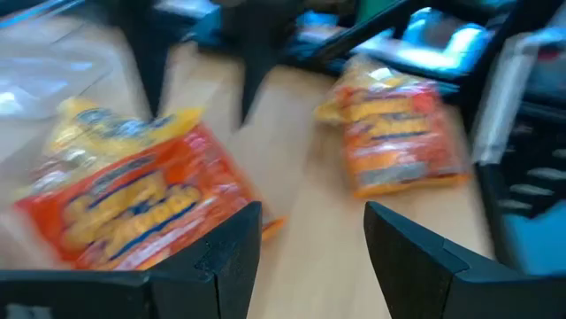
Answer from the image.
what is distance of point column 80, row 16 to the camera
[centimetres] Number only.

47.7

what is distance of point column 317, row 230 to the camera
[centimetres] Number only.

26.0

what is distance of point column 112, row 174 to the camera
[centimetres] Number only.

20.8

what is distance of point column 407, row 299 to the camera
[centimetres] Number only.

7.5

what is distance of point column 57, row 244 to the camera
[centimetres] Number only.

18.6

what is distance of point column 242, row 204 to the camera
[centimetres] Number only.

22.8

